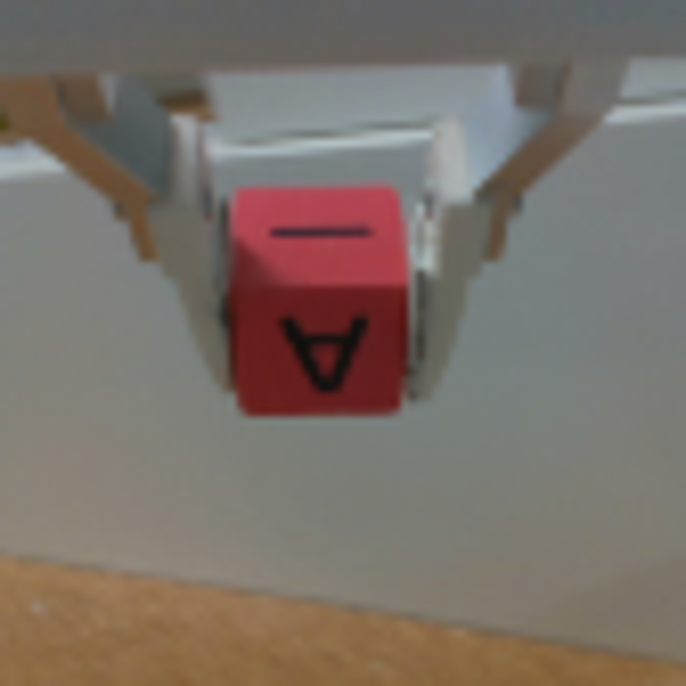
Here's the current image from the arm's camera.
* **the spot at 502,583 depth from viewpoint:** 44.1 cm
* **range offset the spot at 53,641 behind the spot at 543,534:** 7.5 cm
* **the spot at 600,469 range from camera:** 39.9 cm
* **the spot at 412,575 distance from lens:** 45.7 cm
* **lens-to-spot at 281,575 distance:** 48.6 cm
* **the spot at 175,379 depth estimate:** 45.4 cm
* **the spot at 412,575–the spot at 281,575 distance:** 7.8 cm
